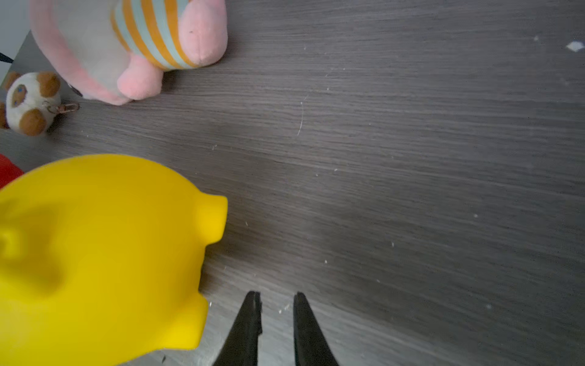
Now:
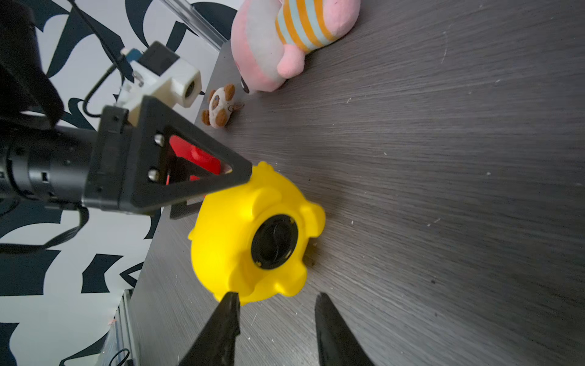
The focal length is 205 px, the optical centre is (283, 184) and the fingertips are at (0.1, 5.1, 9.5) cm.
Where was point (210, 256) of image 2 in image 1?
out of view
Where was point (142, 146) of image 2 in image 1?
out of view
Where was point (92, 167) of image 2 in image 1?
out of view
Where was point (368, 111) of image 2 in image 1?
[232, 167]
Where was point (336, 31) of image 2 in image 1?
[198, 62]
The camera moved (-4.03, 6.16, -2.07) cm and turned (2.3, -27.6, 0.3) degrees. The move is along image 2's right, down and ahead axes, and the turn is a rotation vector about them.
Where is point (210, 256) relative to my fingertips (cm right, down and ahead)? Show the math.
In image 1: out of view, so can't triangulate
Depth by eye ≈ 13.1 cm
Right of the camera ≈ -4.6 cm
Down from the camera ≈ 4.3 cm
Offset = (right, down, depth) - fingertips = (-4.6, 4.3, 13.1) - (0.1, 5.1, 9.5) = (-4.7, -0.8, 3.6) cm
Between the fingers? no
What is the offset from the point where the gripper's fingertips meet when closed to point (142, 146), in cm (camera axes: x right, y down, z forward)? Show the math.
In image 1: out of view, so can't triangulate
Depth by eye ≈ 11.7 cm
Right of the camera ≈ -8.0 cm
Down from the camera ≈ -2.0 cm
Offset = (right, down, depth) - fingertips = (-8.0, -2.0, 11.7) - (0.1, 5.1, 9.5) = (-8.1, -7.1, 2.2) cm
Between the fingers? no
